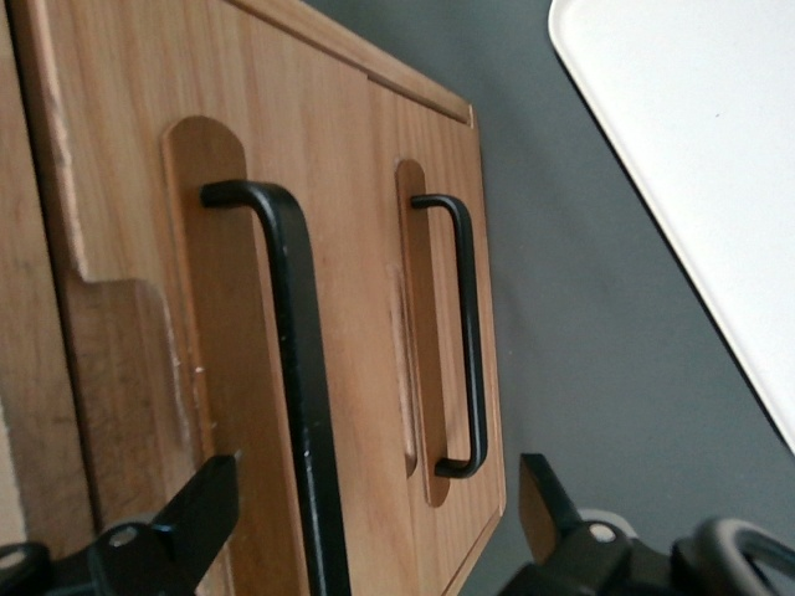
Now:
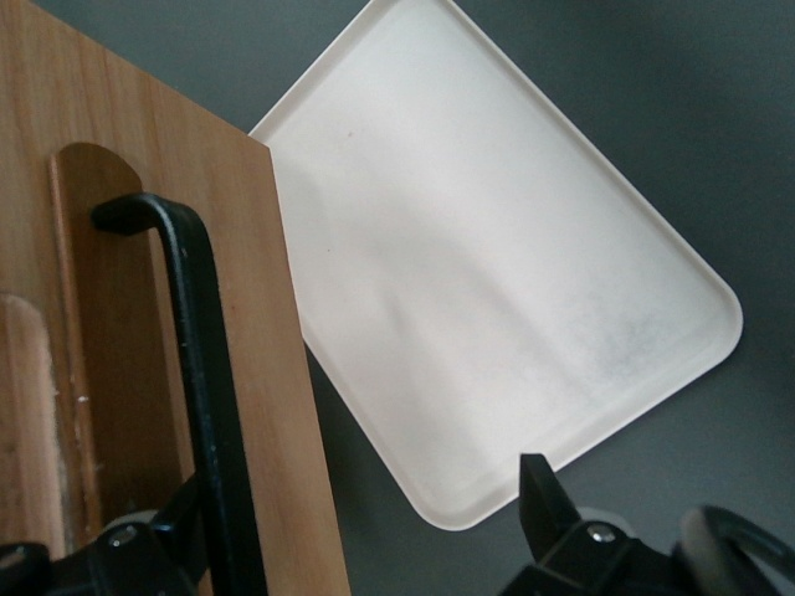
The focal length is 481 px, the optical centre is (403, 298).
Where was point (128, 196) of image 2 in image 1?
moved
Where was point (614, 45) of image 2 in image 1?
out of view
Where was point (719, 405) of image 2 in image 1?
out of view
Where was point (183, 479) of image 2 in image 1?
moved
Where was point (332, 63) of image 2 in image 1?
out of view
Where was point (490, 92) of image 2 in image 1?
out of view
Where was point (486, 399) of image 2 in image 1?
out of view
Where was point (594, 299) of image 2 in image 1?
out of view
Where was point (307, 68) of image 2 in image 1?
out of view
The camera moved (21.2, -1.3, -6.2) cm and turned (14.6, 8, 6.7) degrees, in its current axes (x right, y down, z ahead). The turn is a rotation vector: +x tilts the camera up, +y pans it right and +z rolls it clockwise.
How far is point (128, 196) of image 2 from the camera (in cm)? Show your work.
Same point in image 1: it moved, so can't triangulate
Estimated depth ~ 14.4 cm
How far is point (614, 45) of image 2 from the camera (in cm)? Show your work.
Same point in image 1: out of view, so can't triangulate
Estimated depth ~ 34.0 cm
